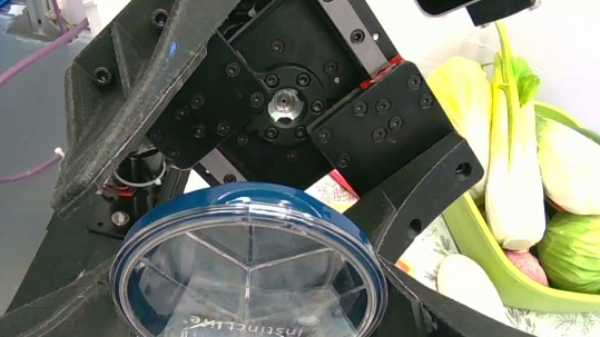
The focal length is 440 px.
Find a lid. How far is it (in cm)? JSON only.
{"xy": [243, 274], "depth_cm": 10.8}
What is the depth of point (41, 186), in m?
0.534
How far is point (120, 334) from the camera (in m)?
0.124
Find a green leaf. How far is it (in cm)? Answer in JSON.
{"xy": [527, 79], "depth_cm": 56.4}
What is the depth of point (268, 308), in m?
0.115
